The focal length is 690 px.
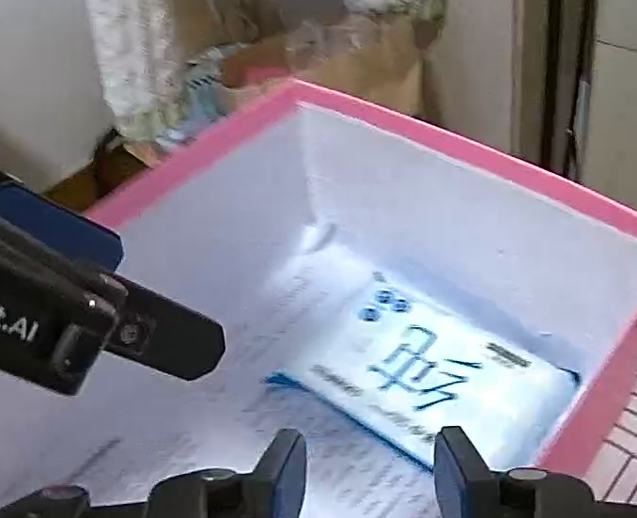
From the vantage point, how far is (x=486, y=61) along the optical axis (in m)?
1.182

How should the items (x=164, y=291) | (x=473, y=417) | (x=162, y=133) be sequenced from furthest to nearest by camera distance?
(x=162, y=133), (x=164, y=291), (x=473, y=417)

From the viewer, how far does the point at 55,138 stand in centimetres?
149.0

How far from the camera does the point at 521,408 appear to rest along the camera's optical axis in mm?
304

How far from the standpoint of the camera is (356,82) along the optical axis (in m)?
1.059

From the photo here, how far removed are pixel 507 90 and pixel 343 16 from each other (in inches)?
12.62

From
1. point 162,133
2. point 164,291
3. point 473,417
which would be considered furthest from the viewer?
point 162,133

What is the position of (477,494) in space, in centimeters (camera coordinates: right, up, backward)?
(2.4, -3.6, -10.3)

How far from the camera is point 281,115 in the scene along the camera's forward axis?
35.0 centimetres

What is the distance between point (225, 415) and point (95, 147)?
136.7cm

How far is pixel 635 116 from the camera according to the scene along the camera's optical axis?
927mm

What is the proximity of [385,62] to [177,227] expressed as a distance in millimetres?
826

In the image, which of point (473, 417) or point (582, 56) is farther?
point (582, 56)

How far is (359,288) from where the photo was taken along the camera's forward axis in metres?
0.374

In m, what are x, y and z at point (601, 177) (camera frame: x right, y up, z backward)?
(0.441, 0.131, -1.031)

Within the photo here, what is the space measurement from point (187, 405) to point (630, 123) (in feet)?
2.747

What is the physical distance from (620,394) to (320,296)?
173 mm

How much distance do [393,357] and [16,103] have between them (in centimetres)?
131.1

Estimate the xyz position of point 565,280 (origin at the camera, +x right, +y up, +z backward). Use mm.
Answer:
(107, -9, -293)

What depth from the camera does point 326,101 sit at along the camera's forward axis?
1.117 ft

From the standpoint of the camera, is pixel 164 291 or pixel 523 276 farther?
pixel 164 291

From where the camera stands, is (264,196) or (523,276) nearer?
(523,276)

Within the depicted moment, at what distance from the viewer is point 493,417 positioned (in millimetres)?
303
